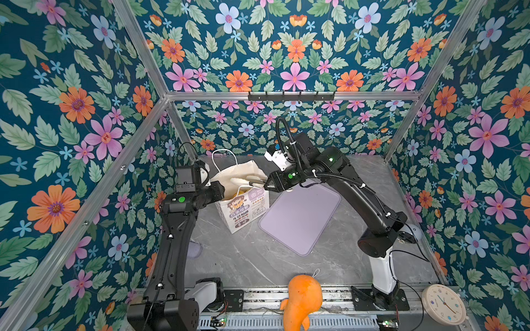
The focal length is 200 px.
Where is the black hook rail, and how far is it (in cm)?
(267, 97), 93.6 cm
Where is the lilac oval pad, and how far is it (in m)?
(195, 249), 0.859 m
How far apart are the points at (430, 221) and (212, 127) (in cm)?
117.9
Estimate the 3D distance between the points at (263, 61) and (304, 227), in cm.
74.3
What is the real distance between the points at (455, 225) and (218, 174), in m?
0.965
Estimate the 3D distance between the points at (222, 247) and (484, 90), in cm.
113.6
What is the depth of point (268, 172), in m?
1.161
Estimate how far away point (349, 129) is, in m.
1.123
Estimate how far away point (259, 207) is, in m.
0.913
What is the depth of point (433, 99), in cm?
90.0
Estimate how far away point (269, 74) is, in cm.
88.8
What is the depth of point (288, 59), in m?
0.837
